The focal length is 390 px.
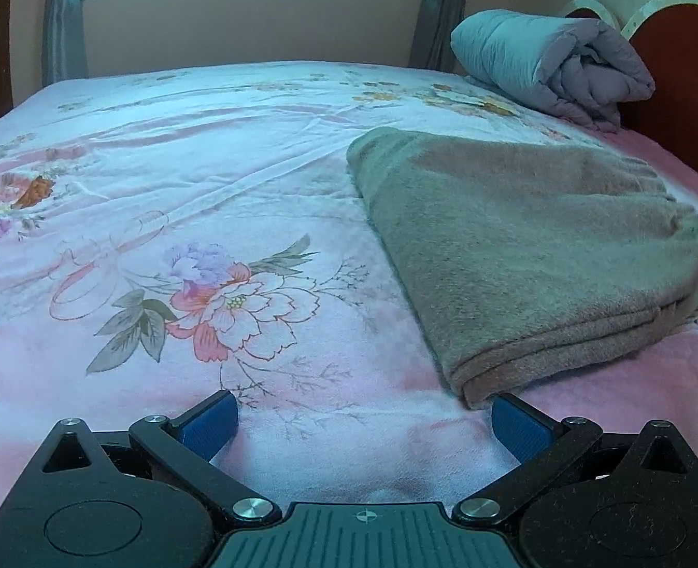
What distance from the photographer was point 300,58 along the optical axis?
1.516 meters

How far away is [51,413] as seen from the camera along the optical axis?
125 millimetres

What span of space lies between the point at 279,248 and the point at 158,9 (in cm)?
166.5

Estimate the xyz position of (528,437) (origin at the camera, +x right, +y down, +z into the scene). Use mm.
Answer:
(56, 48, 106)

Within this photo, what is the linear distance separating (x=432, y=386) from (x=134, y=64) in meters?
1.775

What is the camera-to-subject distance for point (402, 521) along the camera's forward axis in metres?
0.058

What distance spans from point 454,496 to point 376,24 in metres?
1.902

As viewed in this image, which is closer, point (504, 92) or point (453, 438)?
point (453, 438)

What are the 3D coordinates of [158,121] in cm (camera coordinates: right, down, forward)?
(-27.0, -23.1, 46.5)

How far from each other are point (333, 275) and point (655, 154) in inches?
45.80

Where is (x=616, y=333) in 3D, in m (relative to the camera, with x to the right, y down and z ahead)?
(0.138, 0.024, 0.165)

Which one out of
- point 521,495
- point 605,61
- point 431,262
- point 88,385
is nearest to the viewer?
point 521,495

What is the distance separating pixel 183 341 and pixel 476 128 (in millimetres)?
550

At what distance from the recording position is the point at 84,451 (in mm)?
68

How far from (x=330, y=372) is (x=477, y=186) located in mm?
152

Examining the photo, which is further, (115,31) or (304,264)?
(115,31)

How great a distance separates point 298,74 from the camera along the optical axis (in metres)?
0.837

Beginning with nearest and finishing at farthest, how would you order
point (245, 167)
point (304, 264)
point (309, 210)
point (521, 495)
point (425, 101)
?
point (521, 495), point (304, 264), point (309, 210), point (245, 167), point (425, 101)

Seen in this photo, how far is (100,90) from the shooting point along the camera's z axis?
0.767 meters

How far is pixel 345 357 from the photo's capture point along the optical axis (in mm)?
169

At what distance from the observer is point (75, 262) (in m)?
0.210

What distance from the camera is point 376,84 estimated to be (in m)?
0.802
